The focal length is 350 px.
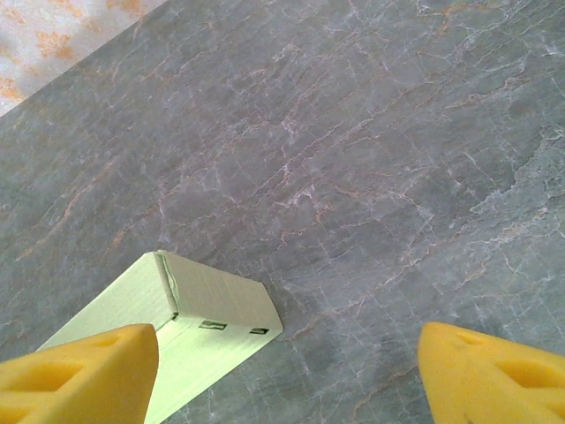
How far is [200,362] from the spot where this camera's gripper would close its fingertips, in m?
0.134

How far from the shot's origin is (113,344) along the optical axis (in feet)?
0.259

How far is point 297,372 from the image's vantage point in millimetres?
223

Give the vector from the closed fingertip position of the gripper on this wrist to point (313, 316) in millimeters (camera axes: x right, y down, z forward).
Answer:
(18, 37, 137)

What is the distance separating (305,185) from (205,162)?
0.113 m

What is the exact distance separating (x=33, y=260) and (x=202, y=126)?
271mm

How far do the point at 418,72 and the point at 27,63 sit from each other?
59.2cm

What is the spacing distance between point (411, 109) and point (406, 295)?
133 millimetres

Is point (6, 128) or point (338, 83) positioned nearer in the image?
point (338, 83)

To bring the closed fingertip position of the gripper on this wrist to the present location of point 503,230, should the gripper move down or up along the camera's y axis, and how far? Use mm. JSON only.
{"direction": "up", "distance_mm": 23}

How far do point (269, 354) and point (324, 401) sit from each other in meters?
0.047

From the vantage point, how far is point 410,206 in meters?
0.226

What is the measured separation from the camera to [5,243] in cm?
45.6

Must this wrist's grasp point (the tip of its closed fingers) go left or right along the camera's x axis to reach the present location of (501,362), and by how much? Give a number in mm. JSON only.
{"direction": "right", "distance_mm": 44}

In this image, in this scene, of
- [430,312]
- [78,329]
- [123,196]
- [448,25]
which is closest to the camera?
[78,329]

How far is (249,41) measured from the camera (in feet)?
1.187

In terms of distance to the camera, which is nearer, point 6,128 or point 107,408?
point 107,408

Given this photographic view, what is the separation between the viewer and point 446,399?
79 millimetres

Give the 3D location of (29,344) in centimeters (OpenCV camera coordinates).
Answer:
(-27.0, 14.3, 36.0)

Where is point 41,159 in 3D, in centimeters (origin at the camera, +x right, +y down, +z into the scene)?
(-35.0, -7.1, 49.0)

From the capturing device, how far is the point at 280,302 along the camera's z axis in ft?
0.805

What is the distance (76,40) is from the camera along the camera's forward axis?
514mm

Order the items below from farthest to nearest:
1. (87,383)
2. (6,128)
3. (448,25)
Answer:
(6,128), (448,25), (87,383)

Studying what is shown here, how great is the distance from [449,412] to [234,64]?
0.356 metres

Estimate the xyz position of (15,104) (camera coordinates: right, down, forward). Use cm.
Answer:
(-47.6, -18.4, 60.2)

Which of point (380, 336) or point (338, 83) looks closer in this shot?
point (380, 336)

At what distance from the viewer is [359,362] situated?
0.208 meters
